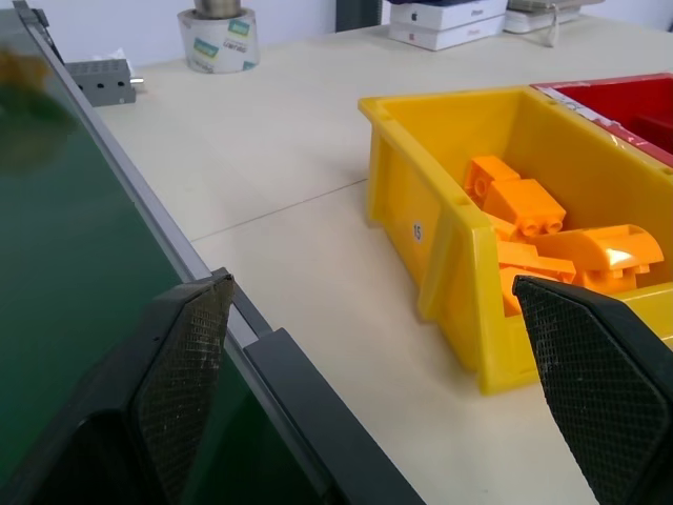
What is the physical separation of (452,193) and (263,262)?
124mm

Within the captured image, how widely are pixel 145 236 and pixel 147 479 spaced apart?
0.104 meters

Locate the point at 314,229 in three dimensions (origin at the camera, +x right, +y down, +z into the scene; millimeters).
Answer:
(-15, -16, 277)

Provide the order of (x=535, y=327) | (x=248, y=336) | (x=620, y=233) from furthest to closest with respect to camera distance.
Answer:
(x=620, y=233), (x=248, y=336), (x=535, y=327)

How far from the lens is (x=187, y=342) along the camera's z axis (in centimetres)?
7.5

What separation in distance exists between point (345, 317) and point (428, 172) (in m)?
0.084

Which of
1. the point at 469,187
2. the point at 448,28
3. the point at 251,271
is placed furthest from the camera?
the point at 448,28

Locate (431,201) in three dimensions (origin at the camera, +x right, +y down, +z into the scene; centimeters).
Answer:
(4.5, -2.5, 19.9)

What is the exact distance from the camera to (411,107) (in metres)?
0.256

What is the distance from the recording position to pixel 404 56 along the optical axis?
588 millimetres

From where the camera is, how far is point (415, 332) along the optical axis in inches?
8.23

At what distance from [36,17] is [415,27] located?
478 millimetres

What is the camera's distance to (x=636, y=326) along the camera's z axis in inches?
2.74

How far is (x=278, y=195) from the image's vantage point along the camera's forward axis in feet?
1.017

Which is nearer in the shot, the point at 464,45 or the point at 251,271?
the point at 251,271

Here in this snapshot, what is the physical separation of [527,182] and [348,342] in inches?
6.16

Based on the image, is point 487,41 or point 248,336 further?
point 487,41

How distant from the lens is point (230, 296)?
111mm

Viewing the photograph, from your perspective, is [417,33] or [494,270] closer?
[494,270]

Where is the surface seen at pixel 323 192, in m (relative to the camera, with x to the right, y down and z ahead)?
(-0.010, -0.047, 0.315)

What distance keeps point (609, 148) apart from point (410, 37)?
1.614ft

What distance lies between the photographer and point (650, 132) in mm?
276

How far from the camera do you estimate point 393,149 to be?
0.229m
